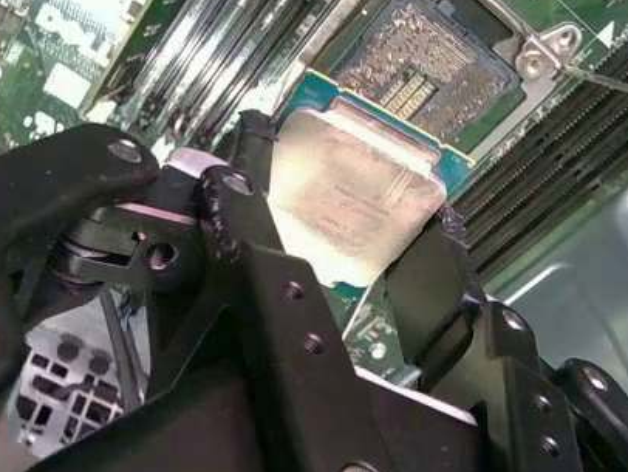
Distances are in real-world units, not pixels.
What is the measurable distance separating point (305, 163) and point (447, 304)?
0.144ft

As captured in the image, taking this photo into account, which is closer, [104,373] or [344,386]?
[344,386]

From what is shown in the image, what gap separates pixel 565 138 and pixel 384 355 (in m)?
0.126

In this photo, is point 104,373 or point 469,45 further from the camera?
point 104,373

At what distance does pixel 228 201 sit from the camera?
10.5 centimetres

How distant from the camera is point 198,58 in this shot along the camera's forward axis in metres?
0.201

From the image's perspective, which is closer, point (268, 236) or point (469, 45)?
point (268, 236)

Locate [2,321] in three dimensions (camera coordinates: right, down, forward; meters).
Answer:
(-0.032, 0.009, 0.063)

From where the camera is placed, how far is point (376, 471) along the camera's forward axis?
0.065 m

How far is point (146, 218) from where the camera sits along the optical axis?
9.9 cm

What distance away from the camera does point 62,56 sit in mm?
204

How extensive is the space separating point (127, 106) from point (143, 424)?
0.162 m

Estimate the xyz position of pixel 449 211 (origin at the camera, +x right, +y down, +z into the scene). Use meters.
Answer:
(0.033, -0.006, 0.150)

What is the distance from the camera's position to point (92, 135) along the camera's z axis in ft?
0.333

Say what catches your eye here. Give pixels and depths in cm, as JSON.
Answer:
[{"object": "cpu", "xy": [365, 178], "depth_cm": 14.1}]

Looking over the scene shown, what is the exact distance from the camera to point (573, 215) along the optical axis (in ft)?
0.782

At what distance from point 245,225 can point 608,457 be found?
0.071 metres

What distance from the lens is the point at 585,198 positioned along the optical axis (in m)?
0.233
